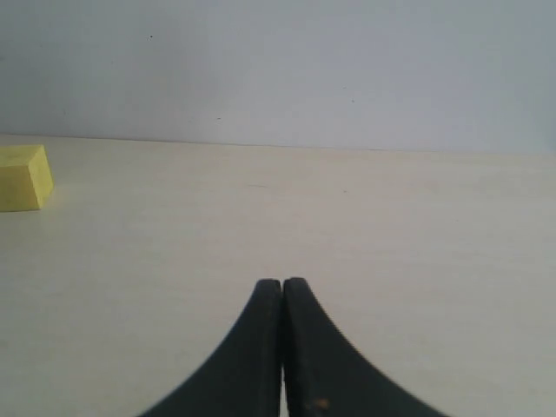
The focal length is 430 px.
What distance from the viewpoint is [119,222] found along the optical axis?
440mm

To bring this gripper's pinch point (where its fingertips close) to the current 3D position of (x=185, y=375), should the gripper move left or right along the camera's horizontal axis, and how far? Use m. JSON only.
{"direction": "left", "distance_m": 0.063}

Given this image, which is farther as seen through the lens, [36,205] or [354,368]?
[36,205]

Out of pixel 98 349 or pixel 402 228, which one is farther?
pixel 402 228

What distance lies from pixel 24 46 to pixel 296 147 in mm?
383

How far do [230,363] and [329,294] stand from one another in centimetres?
29.3

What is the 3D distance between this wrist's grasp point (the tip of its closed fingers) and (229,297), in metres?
0.242

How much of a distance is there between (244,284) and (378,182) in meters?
0.240

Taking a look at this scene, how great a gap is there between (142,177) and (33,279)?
187 millimetres

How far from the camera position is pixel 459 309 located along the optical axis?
347mm

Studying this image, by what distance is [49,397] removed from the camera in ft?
0.896

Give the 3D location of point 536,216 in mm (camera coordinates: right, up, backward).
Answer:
(283, -28, -471)

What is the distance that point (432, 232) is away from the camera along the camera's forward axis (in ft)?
1.443

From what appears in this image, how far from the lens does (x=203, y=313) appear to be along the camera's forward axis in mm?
337

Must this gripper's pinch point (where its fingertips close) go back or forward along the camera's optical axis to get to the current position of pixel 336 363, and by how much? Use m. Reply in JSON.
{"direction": "back", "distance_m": 0.045}

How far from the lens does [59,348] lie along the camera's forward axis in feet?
1.001

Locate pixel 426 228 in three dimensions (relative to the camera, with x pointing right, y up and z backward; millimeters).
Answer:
(156, -38, -446)

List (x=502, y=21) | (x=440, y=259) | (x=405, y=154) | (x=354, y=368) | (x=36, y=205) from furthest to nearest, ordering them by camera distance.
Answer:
(x=405, y=154) > (x=502, y=21) > (x=36, y=205) > (x=440, y=259) > (x=354, y=368)

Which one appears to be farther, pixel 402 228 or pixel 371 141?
pixel 371 141

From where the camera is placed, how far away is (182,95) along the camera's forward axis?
586 mm

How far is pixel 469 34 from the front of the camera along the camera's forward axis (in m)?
0.525

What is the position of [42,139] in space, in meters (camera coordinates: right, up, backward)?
(-0.333, 0.074, -0.613)

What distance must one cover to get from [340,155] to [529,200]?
231mm

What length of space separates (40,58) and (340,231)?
45.6cm

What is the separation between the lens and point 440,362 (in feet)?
0.995

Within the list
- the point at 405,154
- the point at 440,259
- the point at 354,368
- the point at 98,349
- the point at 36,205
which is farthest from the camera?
the point at 405,154

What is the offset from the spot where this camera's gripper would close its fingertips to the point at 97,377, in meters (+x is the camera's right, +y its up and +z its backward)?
(-0.120, -0.090, -0.166)
